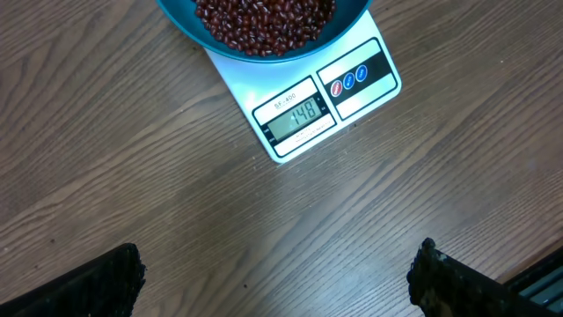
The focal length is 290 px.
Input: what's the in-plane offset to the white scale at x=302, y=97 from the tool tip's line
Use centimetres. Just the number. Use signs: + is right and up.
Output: 2, 0
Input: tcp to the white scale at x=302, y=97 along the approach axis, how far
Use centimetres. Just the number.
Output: 21
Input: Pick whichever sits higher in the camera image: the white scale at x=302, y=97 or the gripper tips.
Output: the white scale at x=302, y=97
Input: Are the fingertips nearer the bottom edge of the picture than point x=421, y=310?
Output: no
